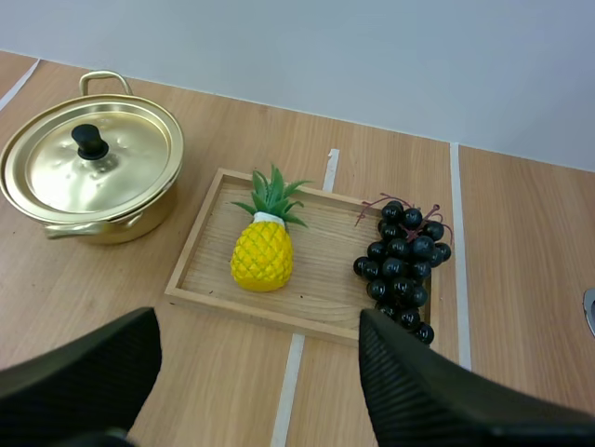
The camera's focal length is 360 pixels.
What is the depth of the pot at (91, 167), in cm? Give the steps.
Physical span ≈ 16.9 cm
Edges: (42, 224), (160, 106)
Span in pixels = √((160 − 42)² + (224 − 106)²) = 167 px
Depth = focal length × physical span ÷ span in pixels = 360 × 16.9 ÷ 167 = 36.4 cm
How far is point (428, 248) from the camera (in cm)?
34.1
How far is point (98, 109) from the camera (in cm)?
39.5
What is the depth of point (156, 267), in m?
0.38
